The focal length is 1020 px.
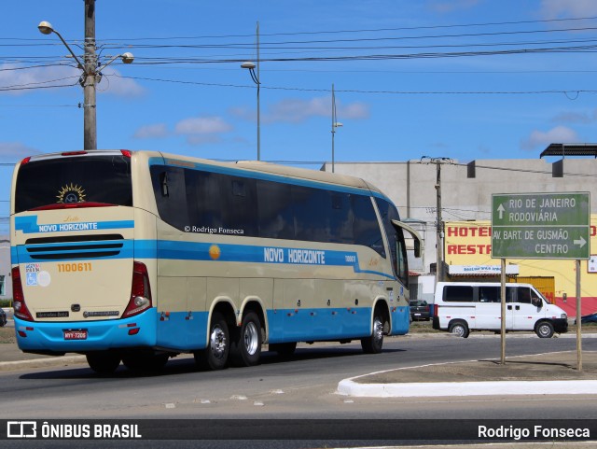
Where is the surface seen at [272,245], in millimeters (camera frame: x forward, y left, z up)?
(21578, 544, -436)

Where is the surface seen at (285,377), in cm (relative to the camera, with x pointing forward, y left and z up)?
(1792, 22, -270)

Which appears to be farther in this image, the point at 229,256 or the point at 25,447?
the point at 229,256

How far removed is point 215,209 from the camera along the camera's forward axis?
1962cm

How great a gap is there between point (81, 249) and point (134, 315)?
1531 mm

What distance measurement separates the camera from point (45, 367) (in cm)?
2338

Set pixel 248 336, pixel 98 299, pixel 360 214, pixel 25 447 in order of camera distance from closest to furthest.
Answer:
1. pixel 25 447
2. pixel 98 299
3. pixel 248 336
4. pixel 360 214

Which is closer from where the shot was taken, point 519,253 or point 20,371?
point 519,253

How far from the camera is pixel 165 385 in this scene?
54.3 feet

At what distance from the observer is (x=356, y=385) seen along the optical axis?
14.5 metres

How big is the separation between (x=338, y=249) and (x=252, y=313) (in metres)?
3.81

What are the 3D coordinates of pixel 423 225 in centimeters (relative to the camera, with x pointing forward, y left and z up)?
(7962, -975, -7)

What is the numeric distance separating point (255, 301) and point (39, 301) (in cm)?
480

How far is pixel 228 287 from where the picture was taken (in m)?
20.0

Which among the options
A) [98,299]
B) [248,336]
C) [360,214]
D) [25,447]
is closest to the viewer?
[25,447]

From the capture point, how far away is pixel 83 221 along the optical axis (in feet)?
58.5

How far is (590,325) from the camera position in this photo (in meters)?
53.0

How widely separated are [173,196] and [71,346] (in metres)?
3.20

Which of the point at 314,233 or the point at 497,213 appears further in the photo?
the point at 314,233

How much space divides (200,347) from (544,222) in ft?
22.1

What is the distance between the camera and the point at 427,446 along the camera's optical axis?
9.82 metres

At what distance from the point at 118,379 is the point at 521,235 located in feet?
25.5

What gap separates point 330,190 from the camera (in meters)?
24.0
